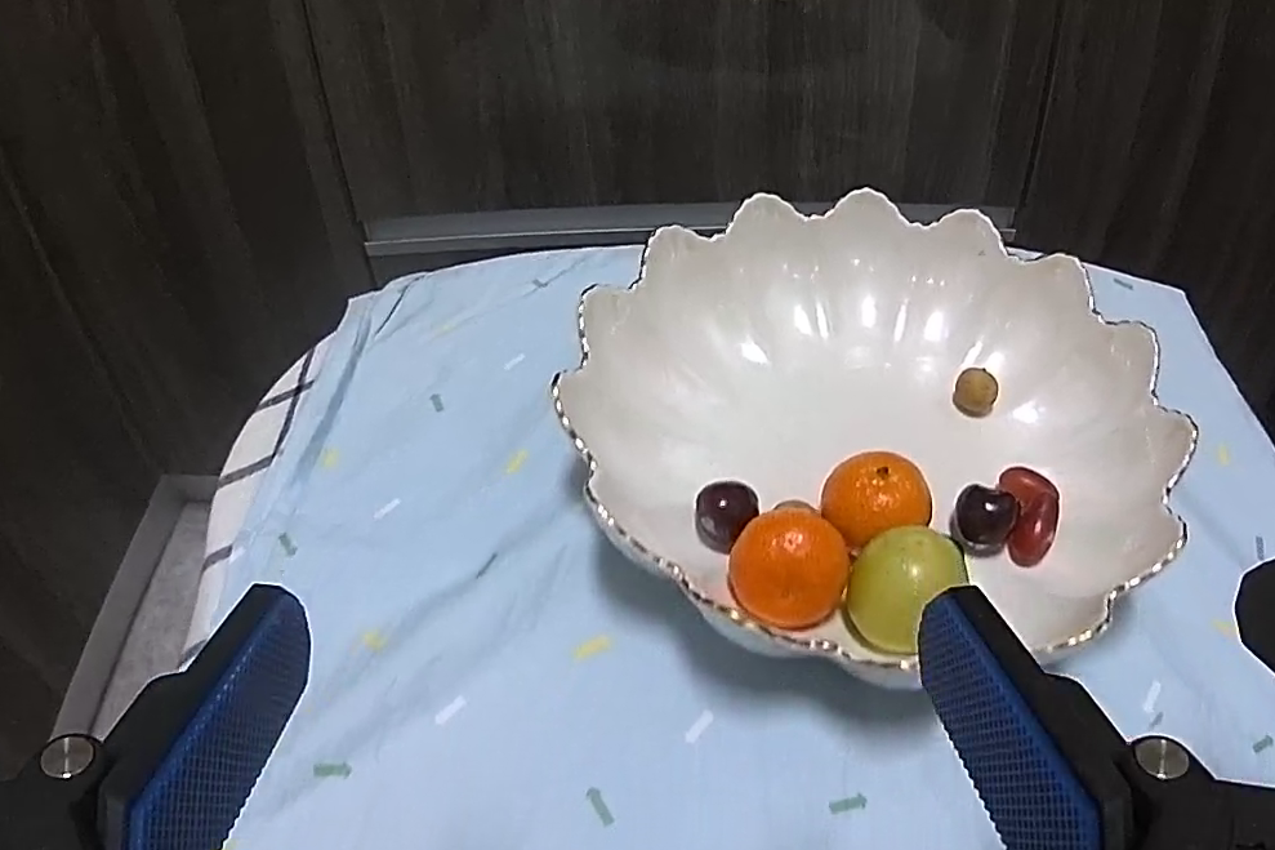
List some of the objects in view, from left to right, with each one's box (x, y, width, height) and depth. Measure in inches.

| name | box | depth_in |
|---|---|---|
| white scalloped bowl | [553, 190, 643, 497] | 16.5 |
| green apple | [846, 526, 122, 128] | 10.5 |

